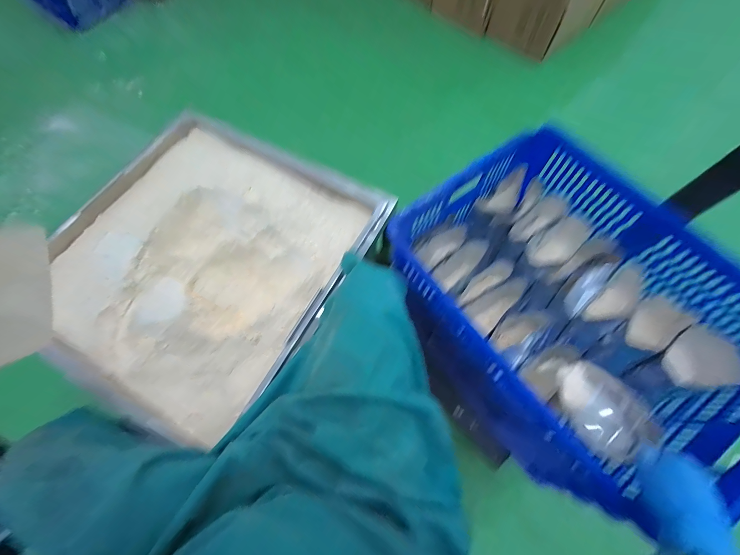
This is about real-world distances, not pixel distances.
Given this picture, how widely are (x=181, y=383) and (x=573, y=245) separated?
2.993 ft

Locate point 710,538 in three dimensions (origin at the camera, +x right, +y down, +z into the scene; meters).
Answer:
(0.339, 0.259, 0.310)

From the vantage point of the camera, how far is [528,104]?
122.1cm

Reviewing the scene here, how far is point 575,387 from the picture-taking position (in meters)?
0.53

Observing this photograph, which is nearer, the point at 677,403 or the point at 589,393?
the point at 589,393

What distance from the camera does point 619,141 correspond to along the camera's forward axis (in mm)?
1125

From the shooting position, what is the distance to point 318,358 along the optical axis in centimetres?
49.6

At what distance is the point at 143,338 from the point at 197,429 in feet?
0.78

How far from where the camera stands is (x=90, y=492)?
1.396 ft

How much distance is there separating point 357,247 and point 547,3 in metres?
1.39

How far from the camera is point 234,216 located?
2.386 feet

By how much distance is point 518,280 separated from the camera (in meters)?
0.65

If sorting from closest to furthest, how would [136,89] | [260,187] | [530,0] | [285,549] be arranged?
[285,549] → [260,187] → [530,0] → [136,89]

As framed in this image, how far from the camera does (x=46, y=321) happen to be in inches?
19.65

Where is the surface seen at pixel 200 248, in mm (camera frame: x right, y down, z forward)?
(-394, -66, 723)

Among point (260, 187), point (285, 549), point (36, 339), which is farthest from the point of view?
point (260, 187)

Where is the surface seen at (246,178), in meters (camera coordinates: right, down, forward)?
(-0.297, -0.238, 0.746)

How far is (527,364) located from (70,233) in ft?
3.54

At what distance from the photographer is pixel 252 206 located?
71.3 centimetres

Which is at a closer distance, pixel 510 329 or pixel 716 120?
pixel 510 329

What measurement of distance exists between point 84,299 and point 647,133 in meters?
1.78

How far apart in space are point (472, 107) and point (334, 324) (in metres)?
1.12
